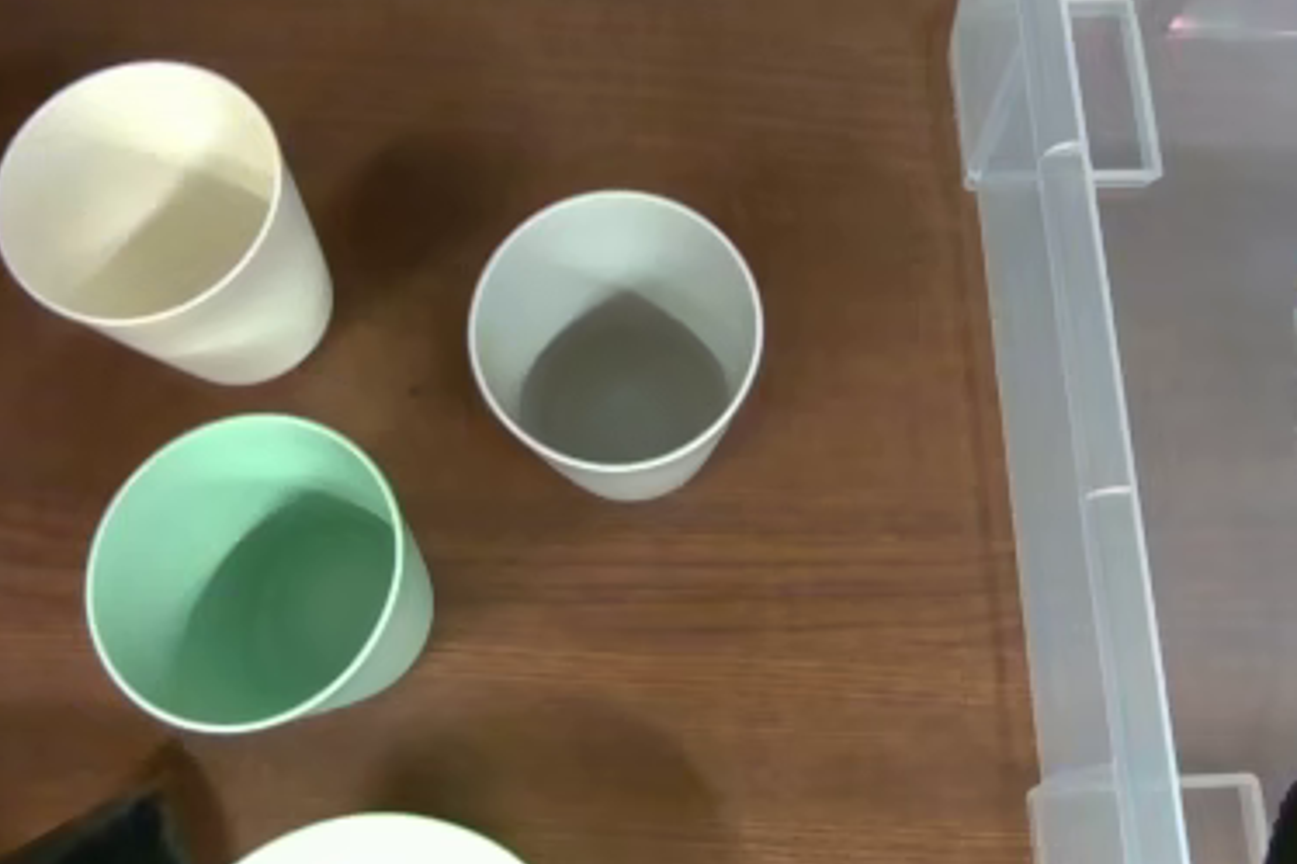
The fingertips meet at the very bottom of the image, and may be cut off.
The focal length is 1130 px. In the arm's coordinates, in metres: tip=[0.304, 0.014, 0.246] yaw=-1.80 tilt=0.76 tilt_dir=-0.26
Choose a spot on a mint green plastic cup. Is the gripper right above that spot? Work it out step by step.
Mint green plastic cup: at (258, 588)
Where the gripper would land: (710, 809)
Offset right in the picture ≈ -0.140 m
Offset up in the picture ≈ 0.063 m
Picture right, in the arm's axes = (cos(yaw), sin(yaw)) = (cos(-1.80), sin(-1.80)) = (-0.227, -0.974)
Picture up, in the arm's axes = (-sin(yaw), cos(yaw)) = (0.974, -0.227)
Move = offset right · picture right + offset up · picture up = -0.140 · (-0.227, -0.974) + 0.063 · (0.974, -0.227) = (0.093, 0.122) m
New position = tip + move = (0.304, 0.014) + (0.093, 0.122) = (0.397, 0.136) m
Distance to move = √(0.093² + 0.122²) = 0.153 m
Lined up (within 0.02 m)? 0.153 ≥ 0.02, so no
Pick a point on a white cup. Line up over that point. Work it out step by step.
White cup: at (619, 303)
Where the gripper would land: (710, 809)
Offset right in the picture ≈ -0.032 m
Offset up in the picture ≈ 0.152 m
Picture right, in the arm's axes = (cos(yaw), sin(yaw)) = (cos(-1.80), sin(-1.80)) = (-0.227, -0.974)
Picture up, in the arm's axes = (-sin(yaw), cos(yaw)) = (0.974, -0.227)
Move = offset right · picture right + offset up · picture up = -0.032 · (-0.227, -0.974) + 0.152 · (0.974, -0.227) = (0.155, -0.003) m
New position = tip + move = (0.304, 0.014) + (0.155, -0.003) = (0.459, 0.011) m
Distance to move = √(0.155² + (-0.003)²) = 0.155 m
Lined up already (within 0.02 m)? 0.155 ≥ 0.02, so no
